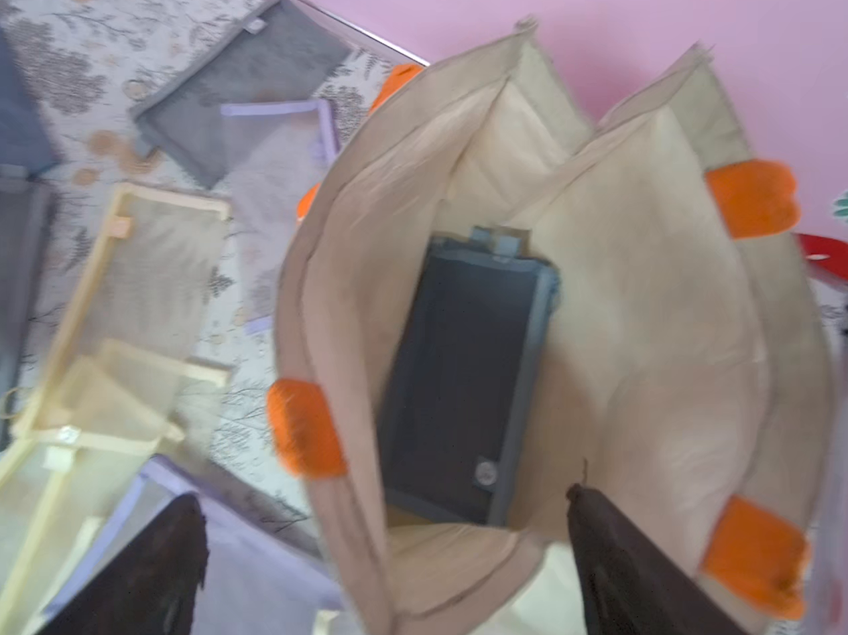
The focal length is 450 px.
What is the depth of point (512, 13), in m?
0.449
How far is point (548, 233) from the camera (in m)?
0.381
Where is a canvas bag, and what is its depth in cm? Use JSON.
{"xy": [681, 403], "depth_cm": 25.6}
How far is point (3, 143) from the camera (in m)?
0.451
